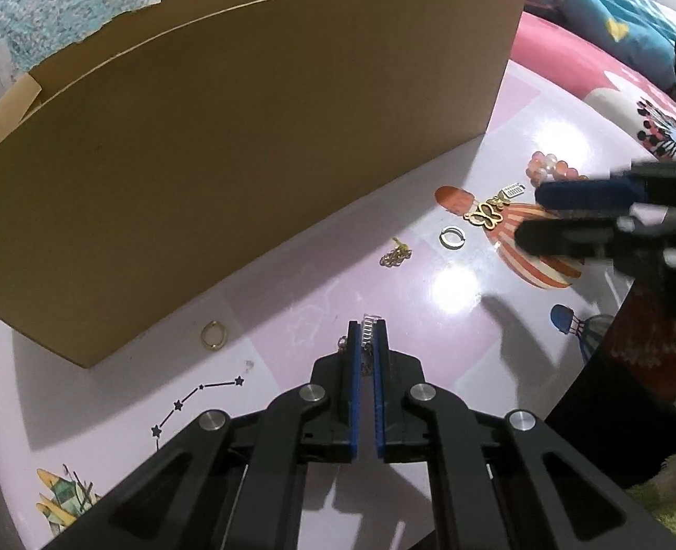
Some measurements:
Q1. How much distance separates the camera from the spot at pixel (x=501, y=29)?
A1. ~11.9 cm

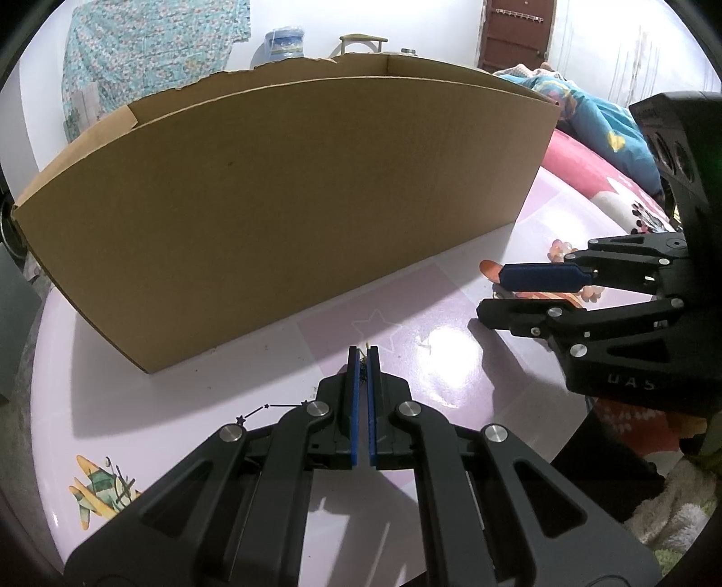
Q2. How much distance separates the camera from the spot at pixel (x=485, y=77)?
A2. ~16.7 cm

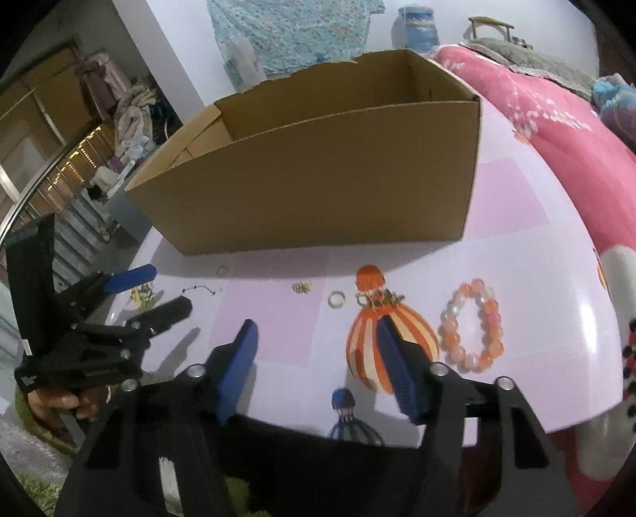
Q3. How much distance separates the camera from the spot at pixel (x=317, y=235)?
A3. ~19.6 cm

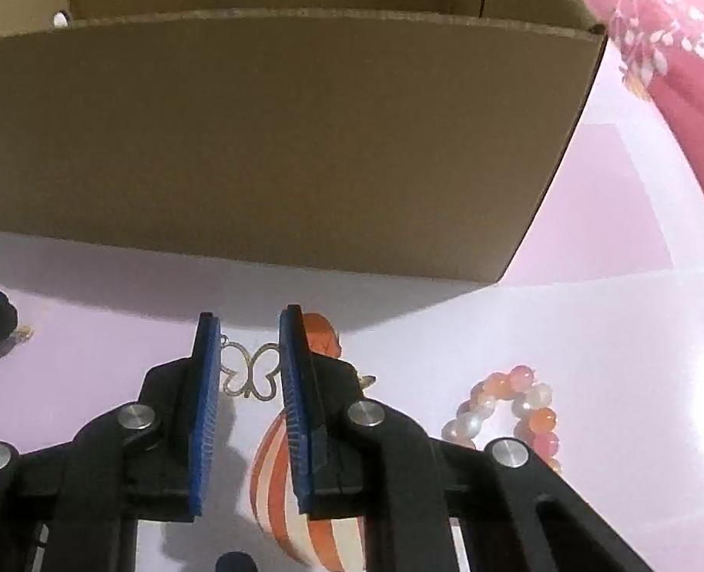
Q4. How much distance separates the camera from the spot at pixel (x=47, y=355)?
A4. ~15.9 cm

